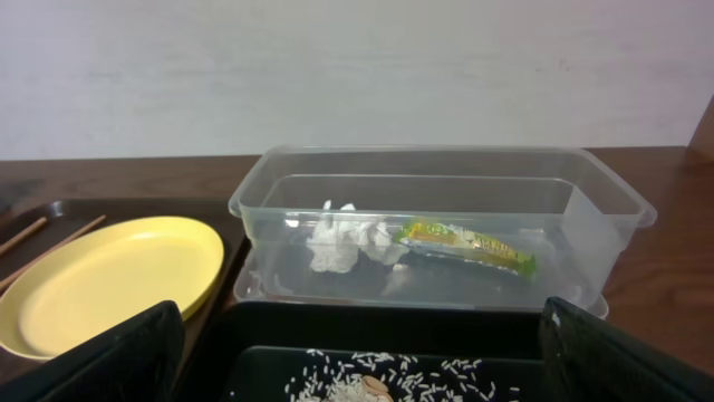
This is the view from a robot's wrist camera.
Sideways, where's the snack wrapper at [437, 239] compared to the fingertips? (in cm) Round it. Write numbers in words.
Right: six centimetres
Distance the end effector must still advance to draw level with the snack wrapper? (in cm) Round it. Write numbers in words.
Seventeen centimetres
